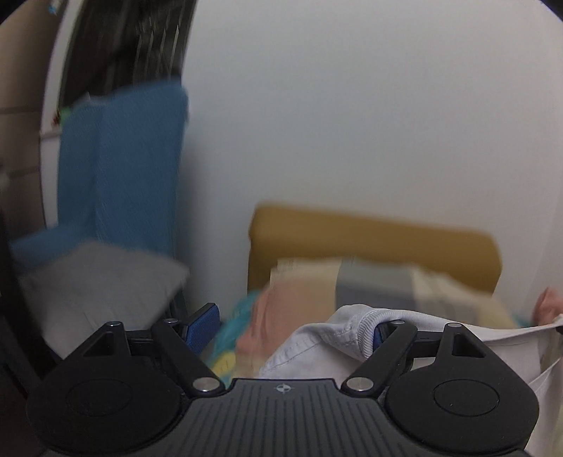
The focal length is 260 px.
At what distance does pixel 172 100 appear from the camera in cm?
50.2

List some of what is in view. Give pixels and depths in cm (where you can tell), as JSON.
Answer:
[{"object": "garment", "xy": [352, 333]}, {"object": "grey cushion", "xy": [102, 291], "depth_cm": 43.8}, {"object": "blue cloth", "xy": [123, 168], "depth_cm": 57.3}, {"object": "mustard headboard", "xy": [372, 239], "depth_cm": 61.0}]

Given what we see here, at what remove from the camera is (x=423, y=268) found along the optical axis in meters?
0.587

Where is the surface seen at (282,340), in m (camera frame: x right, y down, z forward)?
(-0.002, 0.136, 0.359)

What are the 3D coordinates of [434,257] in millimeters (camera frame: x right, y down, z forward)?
(385, 32, 595)

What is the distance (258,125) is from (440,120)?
0.529 meters

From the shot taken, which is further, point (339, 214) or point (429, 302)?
point (339, 214)

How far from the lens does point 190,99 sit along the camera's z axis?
682mm

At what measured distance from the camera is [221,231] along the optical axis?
808 millimetres

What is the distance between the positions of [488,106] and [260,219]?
2.576ft

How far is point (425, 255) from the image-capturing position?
23.49 inches

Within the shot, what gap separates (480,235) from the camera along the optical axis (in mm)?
638

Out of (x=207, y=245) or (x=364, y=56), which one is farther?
(x=207, y=245)

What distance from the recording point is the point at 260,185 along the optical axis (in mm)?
739

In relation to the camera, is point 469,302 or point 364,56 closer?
point 469,302

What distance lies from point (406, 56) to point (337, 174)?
42.7 centimetres

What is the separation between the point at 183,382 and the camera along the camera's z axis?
0.203ft

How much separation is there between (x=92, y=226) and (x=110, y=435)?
0.827m
